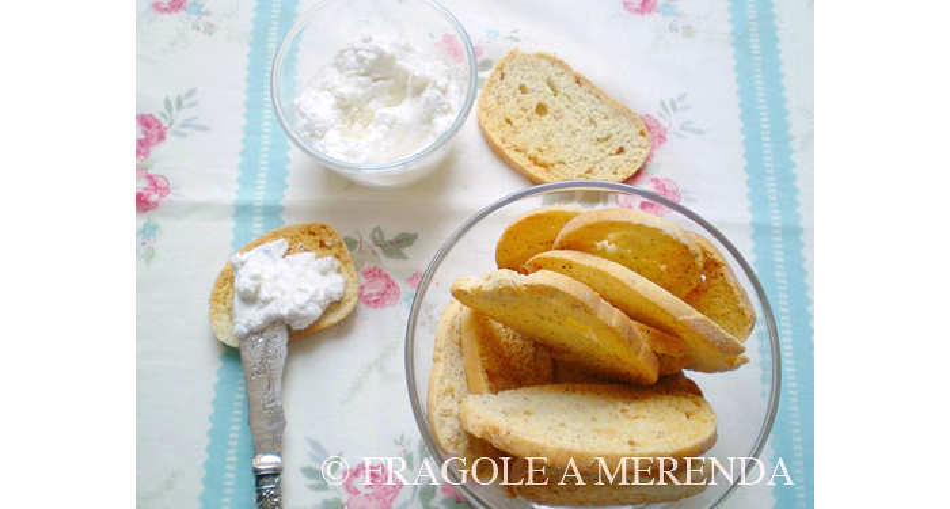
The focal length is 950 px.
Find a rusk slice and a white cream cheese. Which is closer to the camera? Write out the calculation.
Rusk slice: at (592, 422), depth ≈ 38.2 cm
White cream cheese: at (379, 102), depth ≈ 46.7 cm
Compare the depths: 38.2 < 46.7
Answer: rusk slice
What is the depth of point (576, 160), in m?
0.479
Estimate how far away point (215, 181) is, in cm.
48.1
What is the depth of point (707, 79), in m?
0.499
